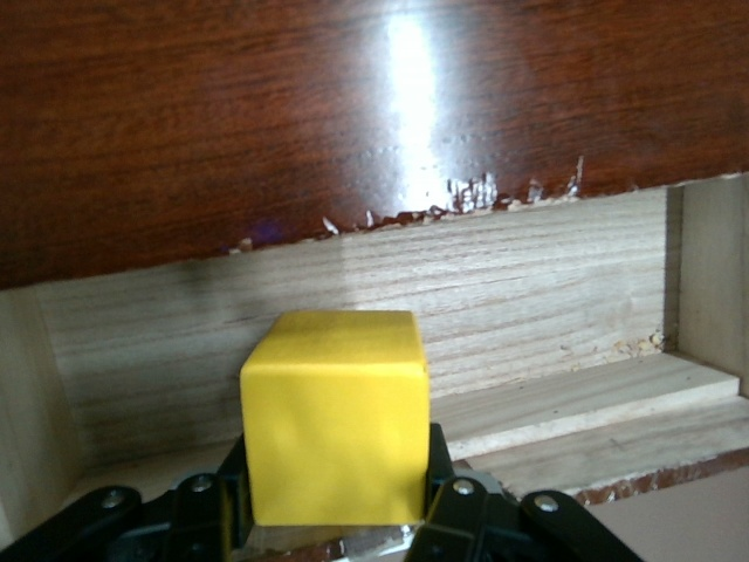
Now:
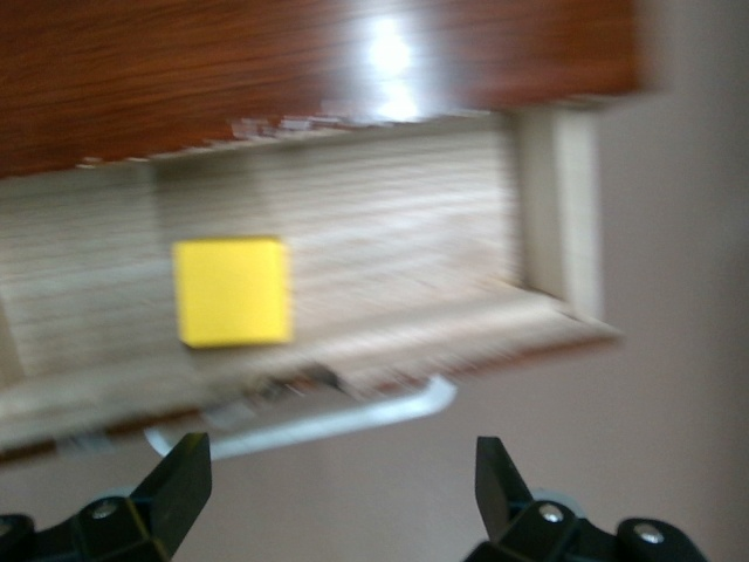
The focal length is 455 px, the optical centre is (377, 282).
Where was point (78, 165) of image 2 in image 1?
[227, 251]
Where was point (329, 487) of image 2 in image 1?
hidden
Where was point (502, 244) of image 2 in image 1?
[653, 301]
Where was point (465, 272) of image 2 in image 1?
[609, 334]
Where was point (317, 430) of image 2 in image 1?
hidden
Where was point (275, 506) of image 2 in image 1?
out of view
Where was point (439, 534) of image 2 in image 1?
out of view
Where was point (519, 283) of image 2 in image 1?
[666, 346]
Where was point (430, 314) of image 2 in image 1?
[580, 390]
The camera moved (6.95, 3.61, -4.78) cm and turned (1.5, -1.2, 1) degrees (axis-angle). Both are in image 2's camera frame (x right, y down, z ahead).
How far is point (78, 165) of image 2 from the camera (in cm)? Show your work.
In image 1: (227, 251)
Lens distortion: small
With the camera's turn undone = (227, 251) rotated by (-1.5, 1.2, -1) degrees = (237, 266)
Disparity in x = 237 − 78 = 159 px
Pixels from centre = 237 − 377 = -140 px
Depth = (focal length × move right − pixels from centre × move ahead) ÷ disparity = (455 × 6.95 − (-140) × (-4.78)) ÷ 159 = (3162.25 − 669.2) ÷ 159 = 2493.05 ÷ 159 = 15.7 cm
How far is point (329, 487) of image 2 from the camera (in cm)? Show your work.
In image 1: hidden, so can't triangulate
Depth ≈ 40.1 cm
